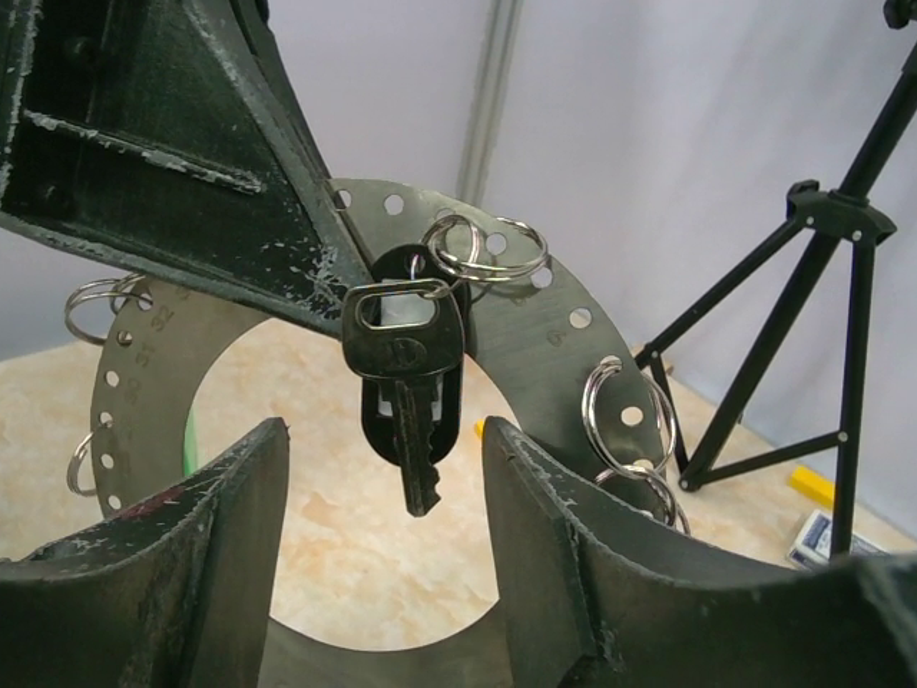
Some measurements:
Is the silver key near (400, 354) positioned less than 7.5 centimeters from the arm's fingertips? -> Yes
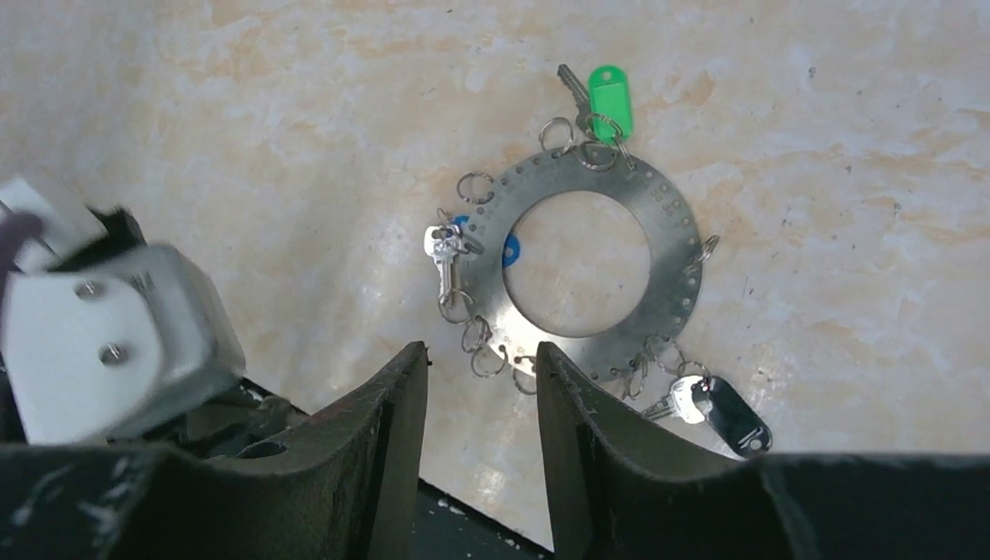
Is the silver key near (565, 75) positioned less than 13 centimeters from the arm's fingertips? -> No
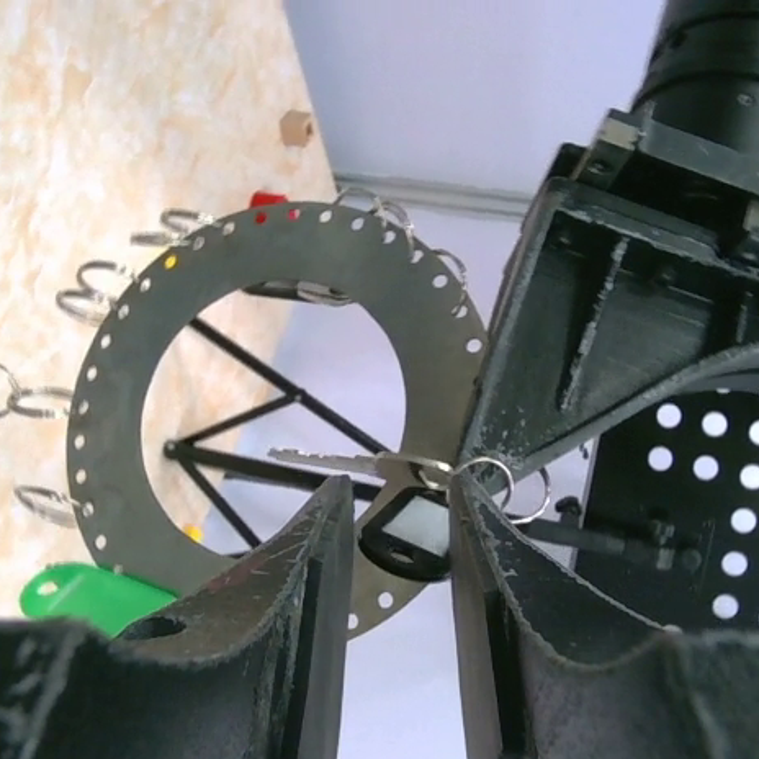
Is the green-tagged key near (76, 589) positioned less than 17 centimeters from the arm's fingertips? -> Yes
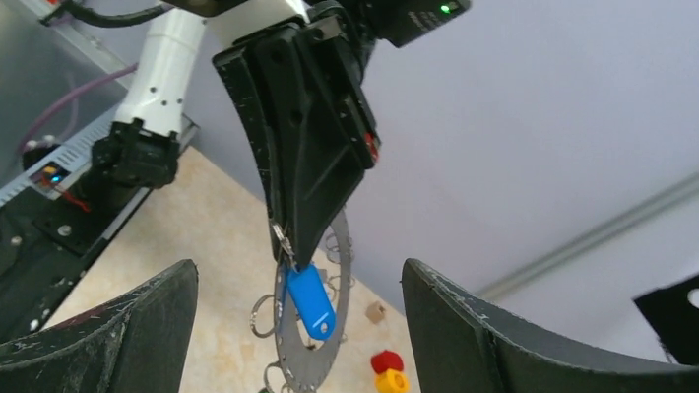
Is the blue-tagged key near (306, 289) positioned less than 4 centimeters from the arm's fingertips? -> No
